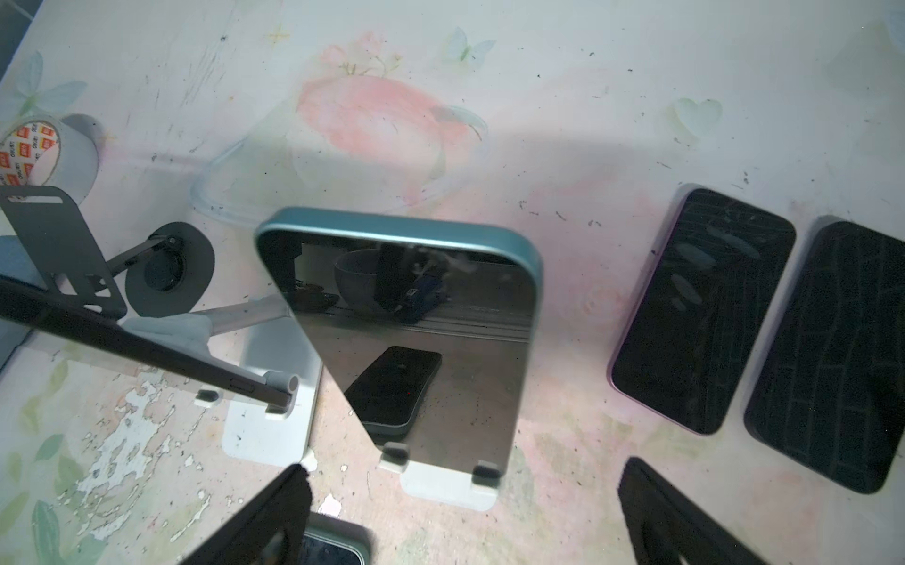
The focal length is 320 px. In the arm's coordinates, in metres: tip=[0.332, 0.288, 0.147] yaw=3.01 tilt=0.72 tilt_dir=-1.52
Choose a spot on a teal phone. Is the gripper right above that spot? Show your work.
Teal phone: pixel (421, 313)
Where the gripper would land: (472, 447)
Gap right in the image: about -0.006 m
Gap up in the image: about 0.042 m
Image right, in the arm's axes = (cos(yaw), sin(yaw)) = (cos(3.01), sin(3.01)) = (-0.991, 0.131)
Image up, in the arm's axes = (-sin(yaw), cos(yaw)) = (-0.131, -0.991)
Move = gap right * image right + gap up * image up = -0.006 * (-0.991, 0.131) + 0.042 * (-0.131, -0.991) = (0.000, -0.042) m
Target = tip + move = (0.332, 0.288) + (0.000, -0.042) = (0.332, 0.246) m
Distance to move = sqrt(0.000^2 + (-0.042)^2) = 0.042 m
Lined up (within 0.02 m)? 0.042 >= 0.02, so no
